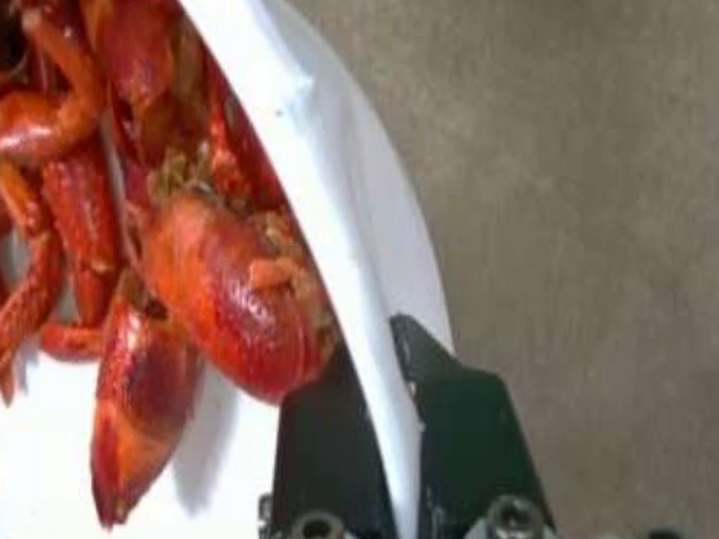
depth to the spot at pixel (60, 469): 213 mm
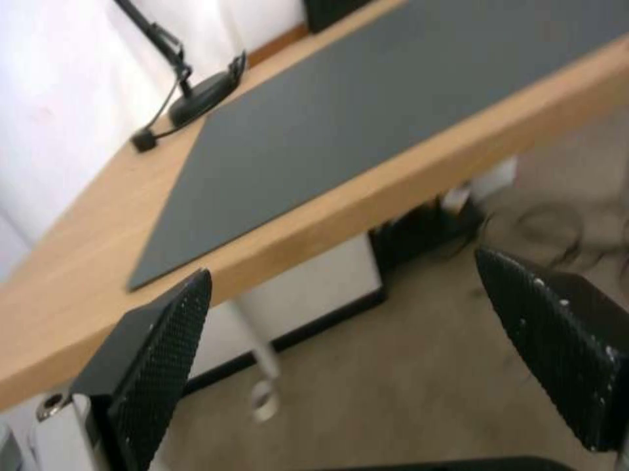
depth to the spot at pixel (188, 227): 316 mm
